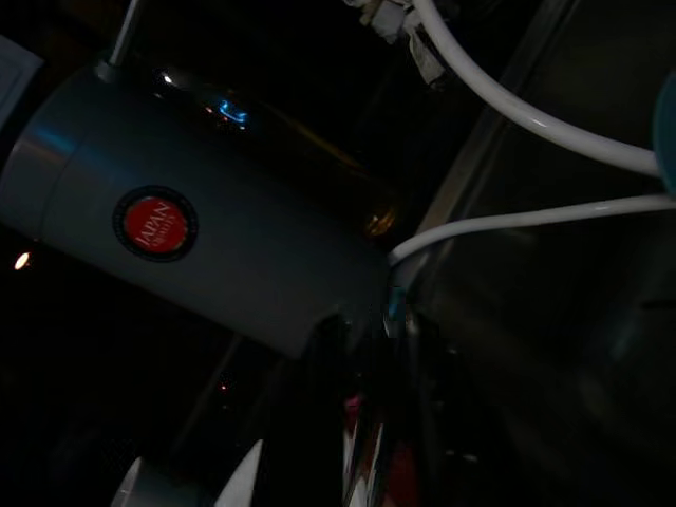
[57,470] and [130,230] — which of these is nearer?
[130,230]

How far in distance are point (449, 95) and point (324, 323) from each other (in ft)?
1.252

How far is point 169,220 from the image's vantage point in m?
0.262

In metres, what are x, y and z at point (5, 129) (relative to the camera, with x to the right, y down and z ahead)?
(-0.287, -0.104, 0.366)

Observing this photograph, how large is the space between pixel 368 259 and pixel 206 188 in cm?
12.7

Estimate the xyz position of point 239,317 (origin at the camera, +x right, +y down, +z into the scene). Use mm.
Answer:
(-71, 46, 299)

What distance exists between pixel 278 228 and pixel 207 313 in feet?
0.259

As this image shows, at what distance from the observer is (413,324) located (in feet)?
0.299

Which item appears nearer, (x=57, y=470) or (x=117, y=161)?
(x=117, y=161)

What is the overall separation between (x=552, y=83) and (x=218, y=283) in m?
0.322

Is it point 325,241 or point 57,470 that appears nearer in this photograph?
point 325,241

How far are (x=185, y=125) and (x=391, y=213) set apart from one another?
19.2 centimetres

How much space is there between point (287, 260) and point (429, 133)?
0.697 feet

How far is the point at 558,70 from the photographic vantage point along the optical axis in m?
0.369

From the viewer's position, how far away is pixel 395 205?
0.395 metres

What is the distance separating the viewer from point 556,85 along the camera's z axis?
1.210 feet

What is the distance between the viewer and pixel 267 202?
11.45 inches

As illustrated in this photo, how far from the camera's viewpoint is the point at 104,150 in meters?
0.248

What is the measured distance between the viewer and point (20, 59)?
0.362m

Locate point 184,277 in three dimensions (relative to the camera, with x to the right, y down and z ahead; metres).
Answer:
(-0.101, 0.017, 0.276)

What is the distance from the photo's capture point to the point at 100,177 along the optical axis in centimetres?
24.9
